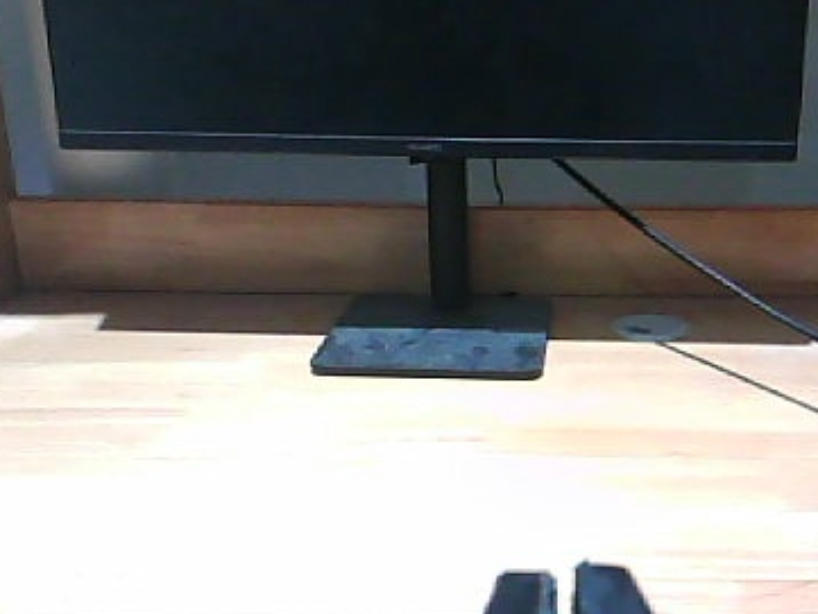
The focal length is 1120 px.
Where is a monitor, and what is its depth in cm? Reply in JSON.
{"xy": [427, 1], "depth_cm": 78.8}
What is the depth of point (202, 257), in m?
0.995
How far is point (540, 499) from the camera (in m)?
0.652
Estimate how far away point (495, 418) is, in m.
0.758
